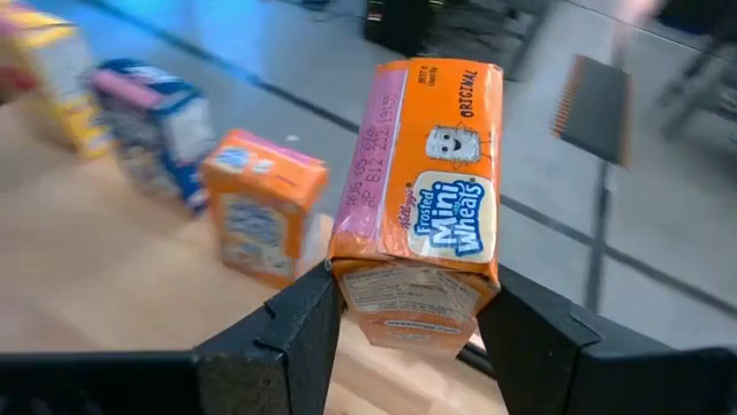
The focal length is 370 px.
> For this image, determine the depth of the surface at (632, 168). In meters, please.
2.296 meters
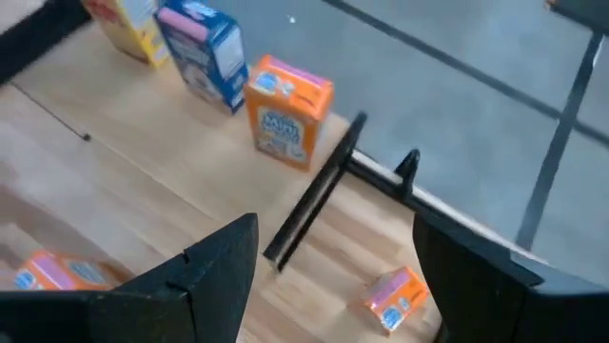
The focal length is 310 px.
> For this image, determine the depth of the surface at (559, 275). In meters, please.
0.062 meters
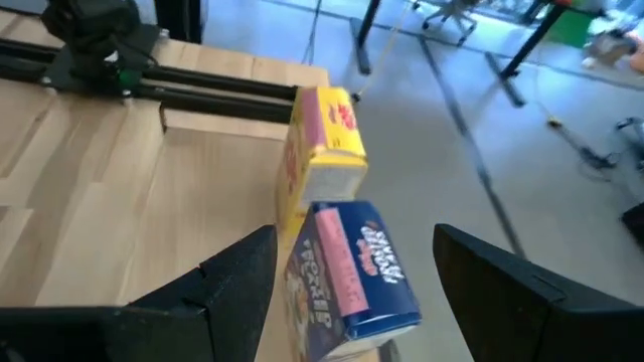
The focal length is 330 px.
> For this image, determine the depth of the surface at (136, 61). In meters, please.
0.549 meters
